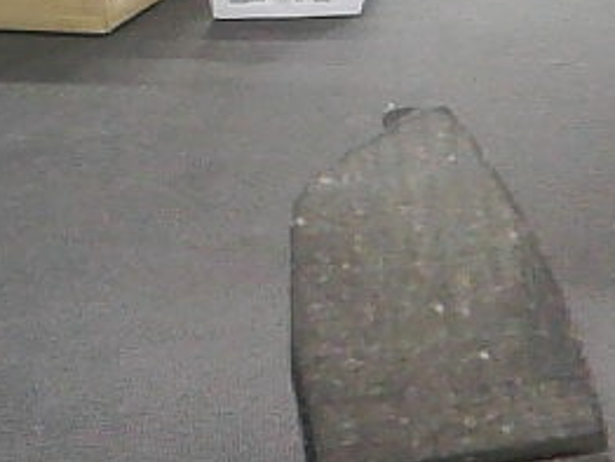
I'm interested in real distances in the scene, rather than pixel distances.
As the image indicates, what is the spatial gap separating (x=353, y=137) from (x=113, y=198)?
0.576ft

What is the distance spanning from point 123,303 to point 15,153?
25.5cm

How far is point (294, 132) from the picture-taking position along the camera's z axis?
2.876 ft

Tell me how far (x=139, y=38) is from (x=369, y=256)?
989mm

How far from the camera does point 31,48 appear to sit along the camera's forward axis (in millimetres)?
1098

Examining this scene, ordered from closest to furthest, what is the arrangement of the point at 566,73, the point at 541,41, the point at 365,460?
the point at 365,460 → the point at 566,73 → the point at 541,41

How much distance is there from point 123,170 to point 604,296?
1.219ft

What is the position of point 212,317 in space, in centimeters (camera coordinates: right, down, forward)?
(-5.2, 4.8, 65.6)

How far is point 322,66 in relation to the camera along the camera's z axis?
0.996 m

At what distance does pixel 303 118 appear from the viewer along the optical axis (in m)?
0.897

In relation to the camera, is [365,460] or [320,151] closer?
[365,460]

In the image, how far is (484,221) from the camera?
5.51 inches

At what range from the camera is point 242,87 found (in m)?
0.969

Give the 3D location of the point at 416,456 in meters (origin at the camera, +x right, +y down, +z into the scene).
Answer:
(0.011, 0.024, 0.122)

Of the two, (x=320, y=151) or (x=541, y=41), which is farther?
(x=541, y=41)

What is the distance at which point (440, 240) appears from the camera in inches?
5.48

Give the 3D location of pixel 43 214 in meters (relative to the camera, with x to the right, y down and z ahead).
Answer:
(-0.170, -0.010, 0.794)

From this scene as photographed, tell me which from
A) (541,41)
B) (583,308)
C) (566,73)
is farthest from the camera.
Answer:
(541,41)

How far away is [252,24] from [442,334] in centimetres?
99.6

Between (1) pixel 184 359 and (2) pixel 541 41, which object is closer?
(1) pixel 184 359

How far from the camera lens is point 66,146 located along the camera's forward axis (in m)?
0.890

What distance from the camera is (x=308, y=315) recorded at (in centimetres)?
13.6
